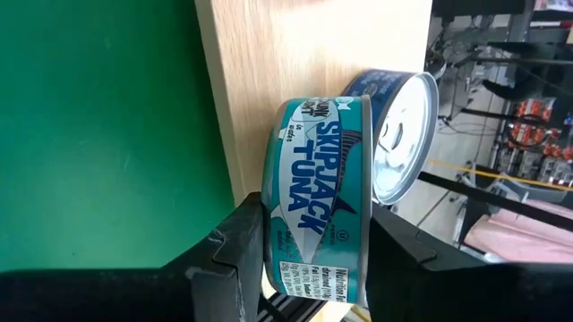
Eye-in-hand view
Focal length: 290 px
width across the can at <317, 175> (m) = 0.033
camera range to the can at <317, 175> (m) = 0.089
object length the can at <317, 175> (m) = 0.069
